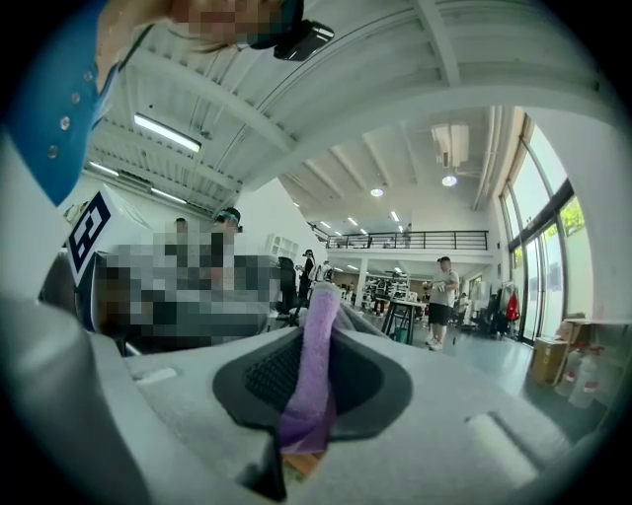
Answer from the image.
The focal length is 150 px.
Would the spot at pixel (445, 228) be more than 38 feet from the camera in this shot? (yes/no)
no
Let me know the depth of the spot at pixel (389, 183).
22 feet or so.
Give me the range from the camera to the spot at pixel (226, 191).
12 feet from the camera.
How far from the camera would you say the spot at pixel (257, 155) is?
About 7 feet from the camera.
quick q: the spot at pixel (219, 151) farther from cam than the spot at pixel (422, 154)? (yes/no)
no
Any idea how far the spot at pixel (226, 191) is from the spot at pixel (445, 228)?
26 feet
